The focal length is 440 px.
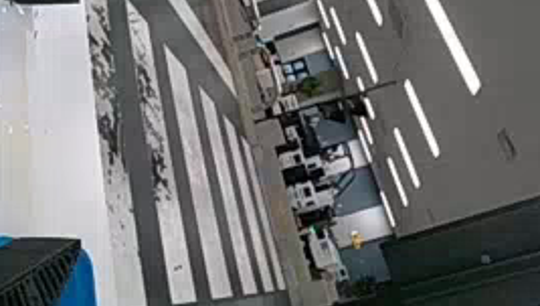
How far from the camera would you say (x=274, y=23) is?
329.63 inches

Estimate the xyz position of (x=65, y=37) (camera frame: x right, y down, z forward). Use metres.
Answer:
(-0.314, -0.177, 0.640)

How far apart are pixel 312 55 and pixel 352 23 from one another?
3.913 feet

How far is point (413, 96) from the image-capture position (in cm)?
676.4

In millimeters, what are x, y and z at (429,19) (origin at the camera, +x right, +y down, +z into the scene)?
(1844, -1555, 5118)

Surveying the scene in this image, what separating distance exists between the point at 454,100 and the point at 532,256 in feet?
13.532

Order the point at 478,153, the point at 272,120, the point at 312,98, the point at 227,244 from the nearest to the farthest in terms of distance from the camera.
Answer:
1. the point at 227,244
2. the point at 478,153
3. the point at 272,120
4. the point at 312,98

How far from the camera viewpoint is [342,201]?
33.971ft

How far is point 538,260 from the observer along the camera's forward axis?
146.5 centimetres

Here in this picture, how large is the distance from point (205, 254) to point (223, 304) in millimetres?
420

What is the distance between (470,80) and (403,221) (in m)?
5.760

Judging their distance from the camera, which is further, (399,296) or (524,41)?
(524,41)

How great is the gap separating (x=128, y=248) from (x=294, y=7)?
22.769 feet

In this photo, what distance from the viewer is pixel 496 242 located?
1559 millimetres

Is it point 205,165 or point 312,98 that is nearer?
point 205,165

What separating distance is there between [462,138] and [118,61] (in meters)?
4.271

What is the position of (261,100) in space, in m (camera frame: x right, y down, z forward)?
(-0.159, -0.959, 7.922)

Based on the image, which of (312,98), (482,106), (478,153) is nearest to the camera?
(482,106)

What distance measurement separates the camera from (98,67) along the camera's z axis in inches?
95.99

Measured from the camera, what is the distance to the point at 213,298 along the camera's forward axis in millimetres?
3296

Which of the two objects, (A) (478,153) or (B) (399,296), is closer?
(B) (399,296)

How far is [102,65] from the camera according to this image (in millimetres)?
2511

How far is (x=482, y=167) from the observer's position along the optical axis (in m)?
5.101
